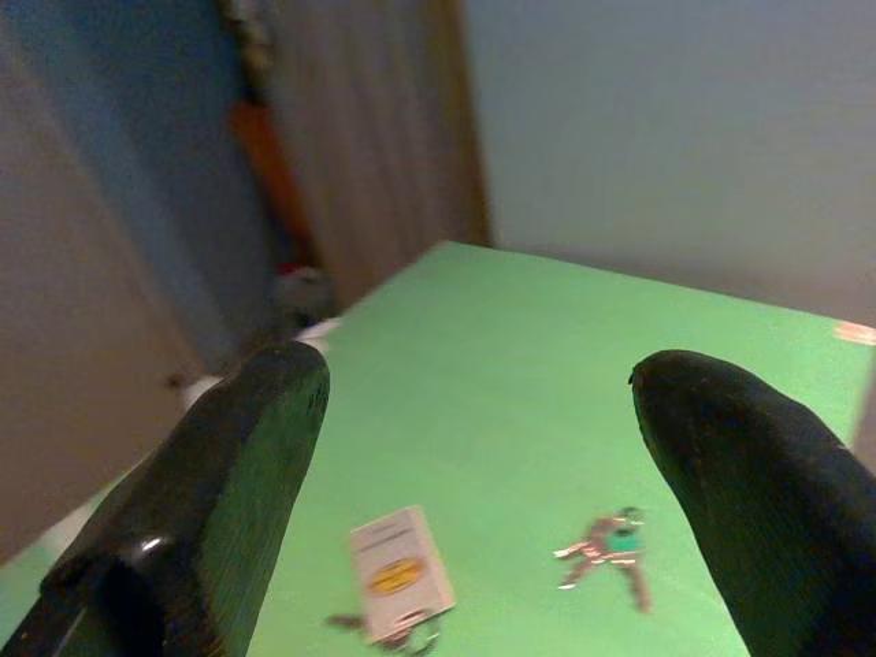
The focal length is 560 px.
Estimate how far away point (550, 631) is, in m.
0.300
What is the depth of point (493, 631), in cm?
30.7
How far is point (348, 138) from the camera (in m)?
0.865
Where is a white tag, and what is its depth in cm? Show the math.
Position in the image: (397, 561)
Opposite edges: (359, 587), (438, 556)
Apparent span = √((438 − 359)² + (587 − 556)²) = 85 px
Physical span ≈ 5.2 cm
Depth = focal length × physical span / apparent span = 560 × 5.2 / 85 = 34.3 cm
